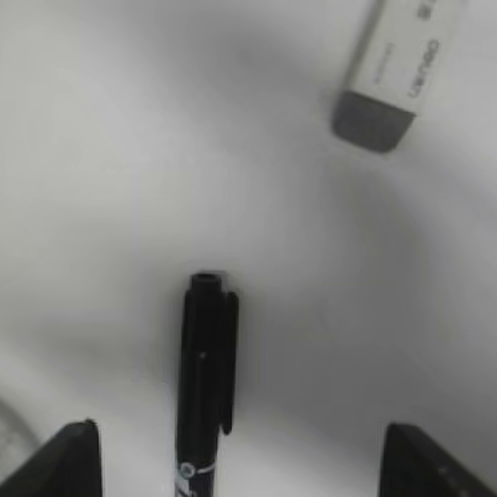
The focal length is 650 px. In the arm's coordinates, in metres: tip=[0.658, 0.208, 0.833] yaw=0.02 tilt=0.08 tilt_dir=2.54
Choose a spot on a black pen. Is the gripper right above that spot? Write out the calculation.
Black pen: pixel (208, 333)
Going straight down, the gripper lands at: (250, 343)
Gap right in the image: about -0.011 m
Gap up in the image: about 0.006 m
Image right, in the arm's axes = (cos(yaw), sin(yaw)) = (cos(0.02), sin(0.02)) = (1.000, 0.020)
Image up, in the arm's axes = (-sin(yaw), cos(yaw)) = (-0.020, 1.000)
Move = gap right * image right + gap up * image up = -0.011 * (1.000, 0.020) + 0.006 * (-0.020, 1.000) = (-0.011, 0.006) m
Goal = tip + move = (0.658, 0.208) + (-0.011, 0.006) = (0.647, 0.214) m
Length of the move = sqrt((-0.011)^2 + 0.006^2) = 0.013 m
Lined up (within 0.02 m)? 0.013 < 0.02, so yes
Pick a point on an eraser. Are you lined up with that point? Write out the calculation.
Eraser: pixel (401, 53)
Going straight down, the gripper lands at: (250, 343)
Gap right in the image: about 0.032 m
Gap up in the image: about 0.072 m
Image right, in the arm's axes = (cos(yaw), sin(yaw)) = (cos(0.02), sin(0.02)) = (1.000, 0.020)
Image up, in the arm's axes = (-sin(yaw), cos(yaw)) = (-0.020, 1.000)
Move = gap right * image right + gap up * image up = 0.032 * (1.000, 0.020) + 0.072 * (-0.020, 1.000) = (0.031, 0.073) m
Goal = tip + move = (0.658, 0.208) + (0.031, 0.073) = (0.689, 0.281) m
Length of the move = sqrt(0.031^2 + 0.073^2) = 0.079 m
Lined up (within 0.02 m)? 0.079 >= 0.02, so no
